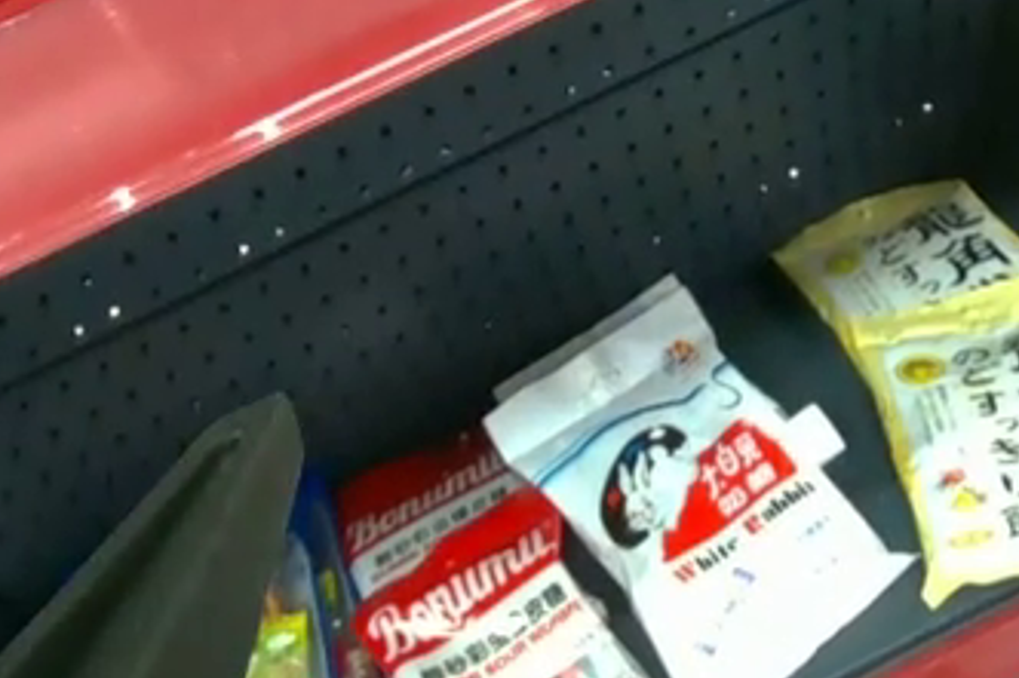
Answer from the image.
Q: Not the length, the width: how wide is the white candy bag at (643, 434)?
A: I'd put it at 12.3 centimetres.
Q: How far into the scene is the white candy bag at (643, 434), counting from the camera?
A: About 54.8 centimetres from the camera.
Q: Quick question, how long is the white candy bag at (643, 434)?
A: close to 20.9 centimetres
